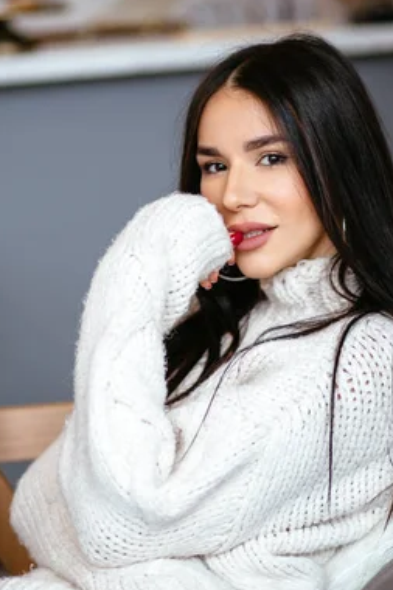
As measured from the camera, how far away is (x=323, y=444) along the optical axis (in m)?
1.28

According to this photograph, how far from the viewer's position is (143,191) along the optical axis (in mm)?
2933

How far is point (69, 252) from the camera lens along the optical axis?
115 inches

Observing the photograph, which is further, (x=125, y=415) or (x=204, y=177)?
(x=204, y=177)

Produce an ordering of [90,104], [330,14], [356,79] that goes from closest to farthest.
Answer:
[356,79] → [90,104] → [330,14]

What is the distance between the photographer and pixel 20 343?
2914mm

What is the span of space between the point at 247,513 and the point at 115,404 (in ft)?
0.55

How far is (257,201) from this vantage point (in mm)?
1455

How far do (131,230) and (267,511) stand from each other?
0.34m

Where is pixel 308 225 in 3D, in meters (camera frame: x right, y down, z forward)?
(0.13, -0.08, 1.46)

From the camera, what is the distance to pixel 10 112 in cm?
285

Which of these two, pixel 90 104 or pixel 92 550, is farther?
pixel 90 104

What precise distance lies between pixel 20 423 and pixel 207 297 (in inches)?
14.4

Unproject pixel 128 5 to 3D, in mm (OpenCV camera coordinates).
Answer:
(-217, -920, 4124)

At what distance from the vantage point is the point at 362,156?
4.83ft

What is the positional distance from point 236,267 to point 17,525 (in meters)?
0.41

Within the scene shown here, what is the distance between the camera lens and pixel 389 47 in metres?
2.98

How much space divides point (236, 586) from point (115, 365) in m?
0.25

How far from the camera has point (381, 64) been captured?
3024mm

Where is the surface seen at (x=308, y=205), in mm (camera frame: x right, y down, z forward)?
(125, -100, 1454)

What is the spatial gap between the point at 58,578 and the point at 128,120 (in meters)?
1.67

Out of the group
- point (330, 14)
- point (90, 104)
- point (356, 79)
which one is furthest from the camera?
point (330, 14)
